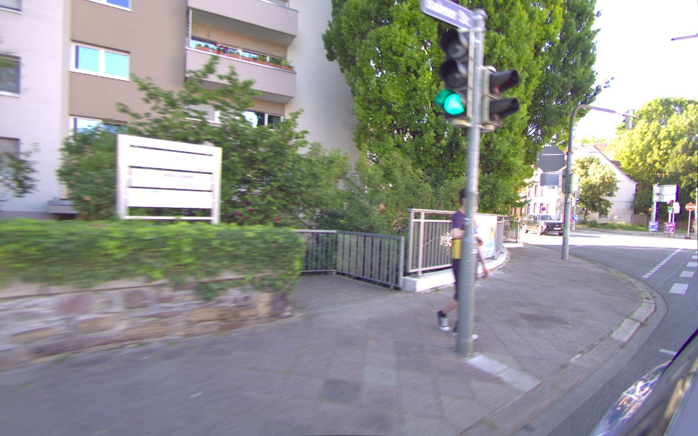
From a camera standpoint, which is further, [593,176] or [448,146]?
[593,176]

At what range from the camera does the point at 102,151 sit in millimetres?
6272

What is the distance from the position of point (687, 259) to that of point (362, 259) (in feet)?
41.6

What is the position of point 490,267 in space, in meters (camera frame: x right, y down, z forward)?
(3.38, 1.21, 8.37)

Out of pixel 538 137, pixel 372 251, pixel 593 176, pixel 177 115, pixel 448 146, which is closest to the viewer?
pixel 177 115

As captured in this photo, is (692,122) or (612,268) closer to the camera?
(612,268)

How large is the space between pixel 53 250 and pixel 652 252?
61.4 ft

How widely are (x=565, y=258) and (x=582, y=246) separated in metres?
7.08

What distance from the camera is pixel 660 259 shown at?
1254 cm

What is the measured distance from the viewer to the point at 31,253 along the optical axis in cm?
285

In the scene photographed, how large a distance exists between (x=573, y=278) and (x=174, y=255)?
7.91 meters

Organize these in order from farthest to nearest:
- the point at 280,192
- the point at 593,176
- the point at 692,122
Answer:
the point at 692,122 → the point at 593,176 → the point at 280,192

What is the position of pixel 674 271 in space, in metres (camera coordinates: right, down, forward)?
(9.01, 1.52, 9.83)

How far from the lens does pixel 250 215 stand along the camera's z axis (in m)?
6.79

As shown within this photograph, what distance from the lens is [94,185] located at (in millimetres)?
5400

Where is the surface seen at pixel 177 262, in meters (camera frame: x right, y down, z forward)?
(-1.62, 0.46, 3.51)

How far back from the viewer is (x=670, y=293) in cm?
700

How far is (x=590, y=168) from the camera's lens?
49.8 metres

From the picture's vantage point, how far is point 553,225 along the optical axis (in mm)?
26948

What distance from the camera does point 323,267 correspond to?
7.56m

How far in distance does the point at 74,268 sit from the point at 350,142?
57.4ft

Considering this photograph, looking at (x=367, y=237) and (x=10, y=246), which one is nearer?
(x=10, y=246)

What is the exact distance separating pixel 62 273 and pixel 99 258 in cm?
27
